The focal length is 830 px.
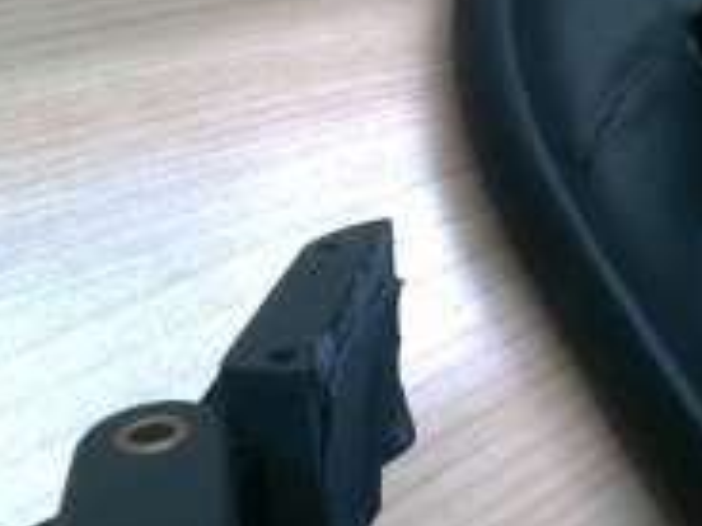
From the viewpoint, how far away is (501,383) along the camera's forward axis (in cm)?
16.5

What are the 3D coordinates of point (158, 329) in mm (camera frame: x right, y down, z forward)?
(-33, 12, 156)

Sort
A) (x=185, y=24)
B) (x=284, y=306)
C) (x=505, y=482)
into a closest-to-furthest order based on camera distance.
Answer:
(x=284, y=306), (x=505, y=482), (x=185, y=24)

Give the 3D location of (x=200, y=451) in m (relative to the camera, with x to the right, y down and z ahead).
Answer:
(-0.012, 0.015, 0.070)

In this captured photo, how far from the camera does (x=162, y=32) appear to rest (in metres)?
0.177

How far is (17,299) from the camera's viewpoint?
0.153 m

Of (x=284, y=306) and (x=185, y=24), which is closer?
(x=284, y=306)

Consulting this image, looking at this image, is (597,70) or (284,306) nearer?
(284,306)

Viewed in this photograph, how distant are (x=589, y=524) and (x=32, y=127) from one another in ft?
0.422

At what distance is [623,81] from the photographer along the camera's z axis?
0.582ft

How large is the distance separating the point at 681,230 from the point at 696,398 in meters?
0.040

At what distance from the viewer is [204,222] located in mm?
164

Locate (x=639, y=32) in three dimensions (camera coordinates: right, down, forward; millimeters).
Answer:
(66, -53, 183)

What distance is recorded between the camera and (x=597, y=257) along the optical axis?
154 millimetres

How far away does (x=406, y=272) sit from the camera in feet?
0.554

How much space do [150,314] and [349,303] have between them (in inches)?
3.12

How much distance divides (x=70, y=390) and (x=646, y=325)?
0.333ft

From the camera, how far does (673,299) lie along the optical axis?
6.10 inches

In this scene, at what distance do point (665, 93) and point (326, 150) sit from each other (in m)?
0.077

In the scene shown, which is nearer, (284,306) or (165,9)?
(284,306)

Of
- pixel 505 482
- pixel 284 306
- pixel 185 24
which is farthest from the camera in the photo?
pixel 185 24

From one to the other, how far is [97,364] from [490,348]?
0.072 metres

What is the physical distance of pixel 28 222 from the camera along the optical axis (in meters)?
0.158
